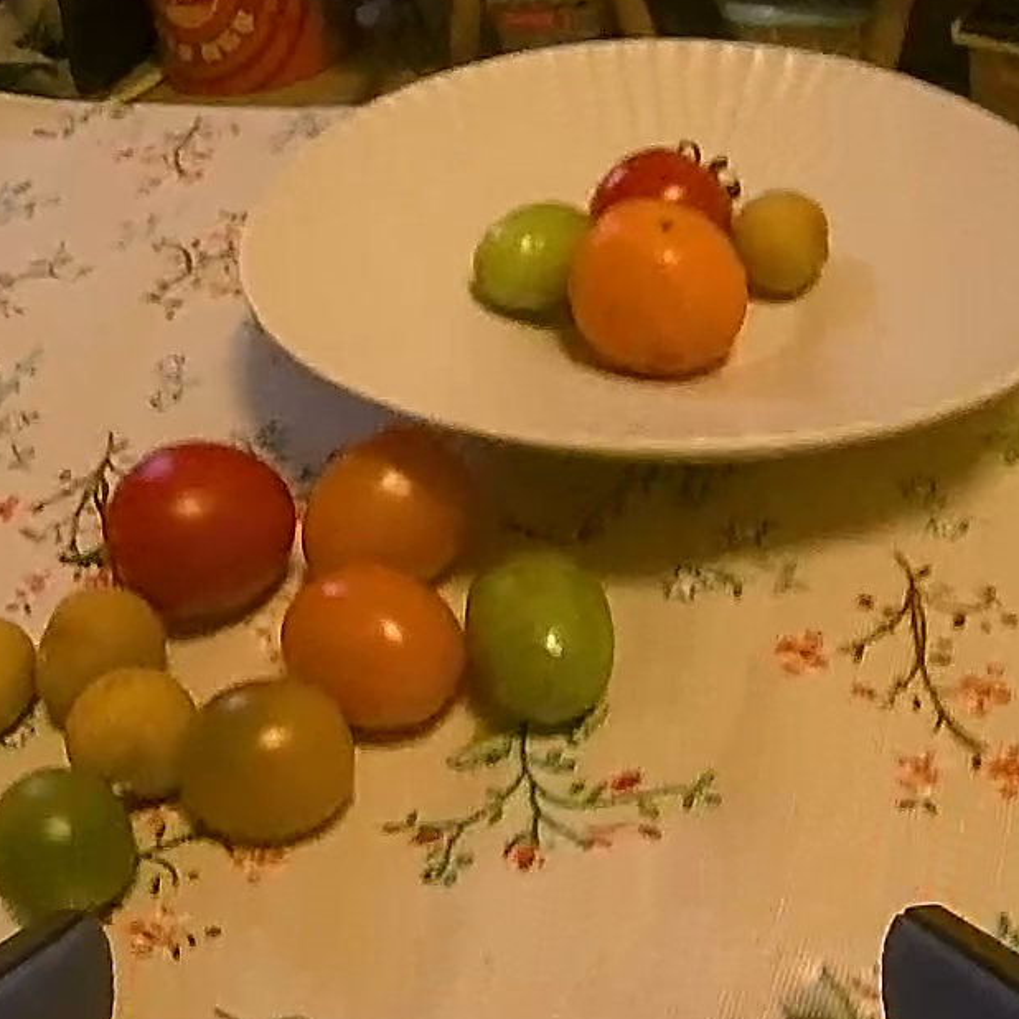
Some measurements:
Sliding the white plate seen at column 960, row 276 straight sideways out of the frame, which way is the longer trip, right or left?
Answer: left
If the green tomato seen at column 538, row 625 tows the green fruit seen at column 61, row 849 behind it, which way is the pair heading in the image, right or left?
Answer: right
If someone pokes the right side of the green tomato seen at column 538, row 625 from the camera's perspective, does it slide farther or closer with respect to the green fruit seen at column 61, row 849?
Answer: closer
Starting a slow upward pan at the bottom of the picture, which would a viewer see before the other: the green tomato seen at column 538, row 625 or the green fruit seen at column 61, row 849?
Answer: the green fruit
